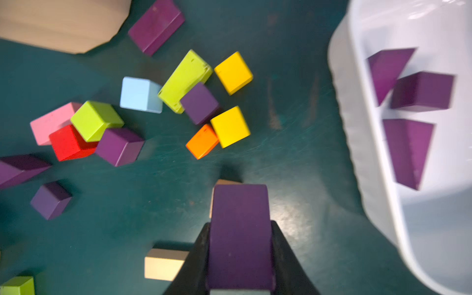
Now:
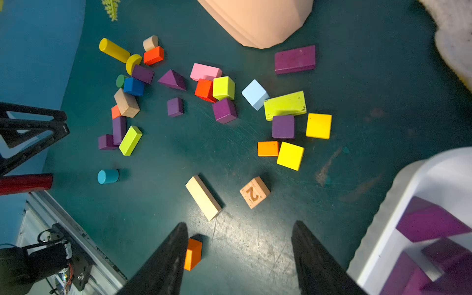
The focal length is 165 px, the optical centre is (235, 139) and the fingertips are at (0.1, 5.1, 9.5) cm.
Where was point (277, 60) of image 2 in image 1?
[137, 38]
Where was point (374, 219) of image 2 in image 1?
[343, 115]
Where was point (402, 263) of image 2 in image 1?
[390, 130]
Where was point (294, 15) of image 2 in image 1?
out of view
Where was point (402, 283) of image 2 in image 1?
[403, 145]
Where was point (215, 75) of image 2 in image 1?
[72, 114]
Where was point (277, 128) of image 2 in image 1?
[194, 111]
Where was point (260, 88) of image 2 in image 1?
[141, 81]
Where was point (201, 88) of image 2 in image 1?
[63, 146]
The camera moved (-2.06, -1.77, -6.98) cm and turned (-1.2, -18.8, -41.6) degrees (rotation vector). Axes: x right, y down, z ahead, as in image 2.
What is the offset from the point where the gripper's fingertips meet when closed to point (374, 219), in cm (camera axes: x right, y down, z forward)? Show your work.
In image 1: (343, 115)
Lens distortion: small
Without the rotation = (343, 115) rotated by (1.2, 18.8, 41.6) degrees = (425, 231)
Parallax in x = 425 − 374 = 51 px
Pixels from centre = 425 − 235 = 190 px
Depth = (focal length × move right − pixels from centre × move ahead) ÷ parallax = (165 × (-2.06) − 190 × (-6.98)) ÷ 51 = (-339.9 − (-1326.2)) ÷ 51 = 986.3 ÷ 51 = 19.3 cm
Right of the camera ≈ 16.2 cm
Down from the camera ≈ 8.8 cm
Offset = (right, down, depth) − fingertips = (16.2, 8.8, 19.3) − (0.1, 5.1, 9.5) = (16.1, 3.7, 9.8) cm
Is that point where the fingertips would close? no
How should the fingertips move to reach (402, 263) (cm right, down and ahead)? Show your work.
In image 1: (390, 130)
Lens distortion: small
Without the rotation = (390, 130) rotated by (1.2, 18.8, 41.6) degrees = (479, 303)
Parallax in x = 479 − 402 = 77 px
Pixels from centre = 479 − 235 = 244 px
Depth = (focal length × move right − pixels from centre × move ahead) ÷ parallax = (165 × (-2.06) − 244 × (-6.98)) ÷ 77 = (-339.9 − (-1703.12)) ÷ 77 = 1363.22 ÷ 77 = 17.7 cm
Right of the camera ≈ 17.8 cm
Down from the camera ≈ 12.4 cm
Offset = (right, down, depth) − fingertips = (17.8, 12.4, 17.7) − (0.1, 5.1, 9.5) = (17.7, 7.3, 8.2) cm
Is that point where the fingertips would close? no
